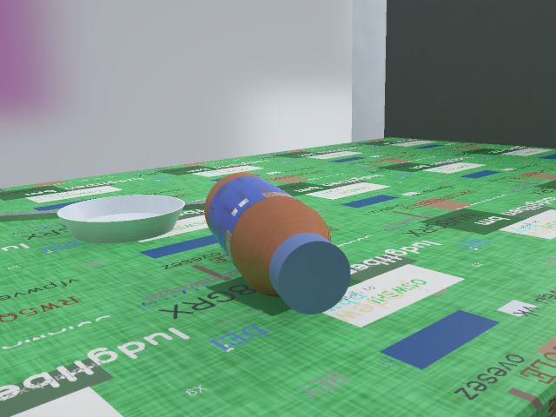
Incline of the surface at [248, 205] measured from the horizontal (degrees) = 34
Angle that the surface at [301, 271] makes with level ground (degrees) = 90
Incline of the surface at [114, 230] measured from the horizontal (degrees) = 62
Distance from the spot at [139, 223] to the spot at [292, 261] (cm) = 16.7
